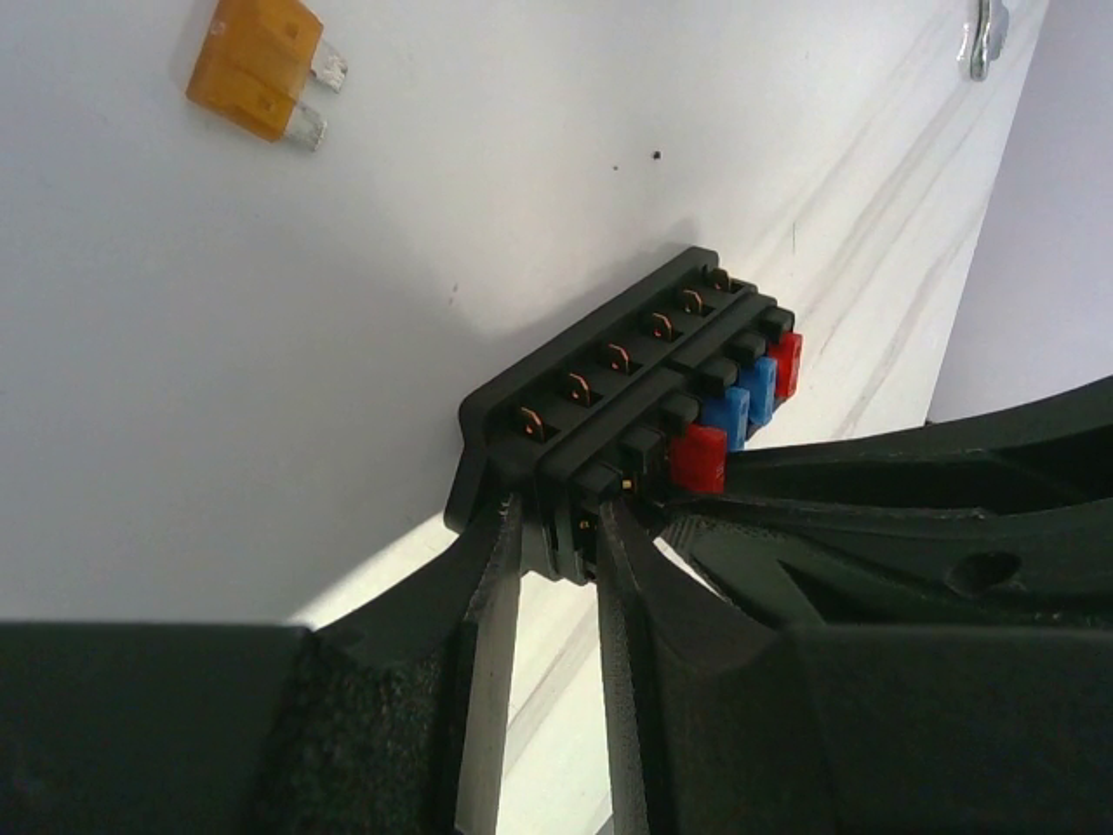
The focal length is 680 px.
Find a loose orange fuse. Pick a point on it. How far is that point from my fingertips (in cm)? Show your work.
Where the fingertips would meet: at (529, 502), depth ≈ 15.0 cm
Loose orange fuse: at (261, 70), depth ≈ 9.0 cm
Forward = object depth − fingertip depth = 9.0 − 15.0 = -6.0 cm
Right of the fingertips ≈ -3.3 cm
Down from the fingertips ≈ -6.4 cm
Straight-line distance = √(forward² + right² + down²) = √((-6.0)² + (-3.3)² + (-6.4)²) = 9.4 cm
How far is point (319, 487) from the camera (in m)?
0.123
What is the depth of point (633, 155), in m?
0.161
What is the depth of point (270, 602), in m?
0.123
